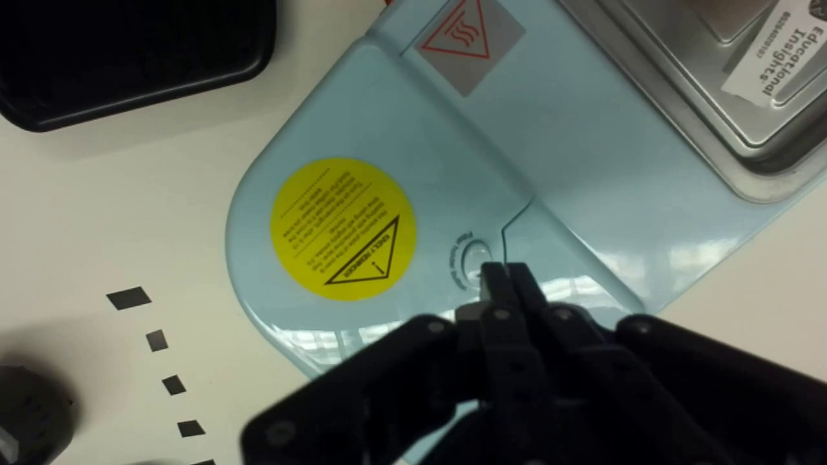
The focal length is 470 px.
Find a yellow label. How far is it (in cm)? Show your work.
Position in the image: (343, 223)
Edge pixels: (271, 229), (415, 229)
Size in pixels = 415 − 271 = 144 px
True size ≈ 6.6 cm
Depth = focal length × true size ÷ size in pixels = 470 × 6.6 ÷ 144 = 21.5 cm
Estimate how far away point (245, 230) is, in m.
0.216
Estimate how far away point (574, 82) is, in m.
0.195
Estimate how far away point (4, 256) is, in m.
0.441
